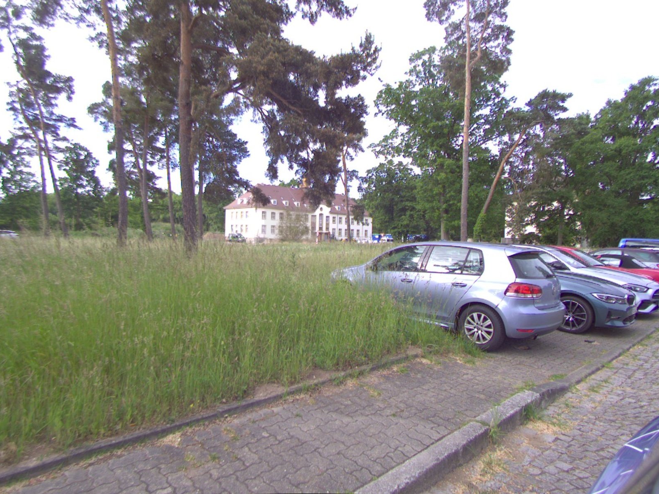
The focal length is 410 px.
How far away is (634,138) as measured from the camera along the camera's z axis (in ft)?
203

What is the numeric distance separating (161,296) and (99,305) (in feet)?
2.20

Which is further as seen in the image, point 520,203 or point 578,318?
point 520,203

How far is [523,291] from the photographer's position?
5612mm

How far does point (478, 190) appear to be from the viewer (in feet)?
175

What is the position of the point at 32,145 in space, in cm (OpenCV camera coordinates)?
(-3384, -1120, 4481)

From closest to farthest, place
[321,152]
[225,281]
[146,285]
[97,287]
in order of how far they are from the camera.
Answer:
[97,287] < [146,285] < [225,281] < [321,152]

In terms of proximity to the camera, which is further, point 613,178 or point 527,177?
point 613,178

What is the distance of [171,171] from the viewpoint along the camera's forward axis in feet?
161

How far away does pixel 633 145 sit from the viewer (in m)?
61.2

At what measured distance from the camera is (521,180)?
53.2 metres

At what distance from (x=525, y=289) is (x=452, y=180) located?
53544mm

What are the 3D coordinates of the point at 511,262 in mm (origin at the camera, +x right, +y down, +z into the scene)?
(2484, 206, 5727)

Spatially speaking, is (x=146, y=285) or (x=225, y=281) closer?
(x=146, y=285)

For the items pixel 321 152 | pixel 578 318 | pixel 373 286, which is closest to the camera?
pixel 373 286

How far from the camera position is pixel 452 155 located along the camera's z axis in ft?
190

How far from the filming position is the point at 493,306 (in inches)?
226

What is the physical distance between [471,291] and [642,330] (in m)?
4.08

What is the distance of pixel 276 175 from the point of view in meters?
14.1

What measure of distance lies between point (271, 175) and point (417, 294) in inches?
385

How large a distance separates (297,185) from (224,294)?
26.6ft

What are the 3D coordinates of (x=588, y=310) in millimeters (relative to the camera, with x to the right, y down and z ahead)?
(4370, 1033, 7164)

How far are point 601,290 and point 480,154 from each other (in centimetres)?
4875
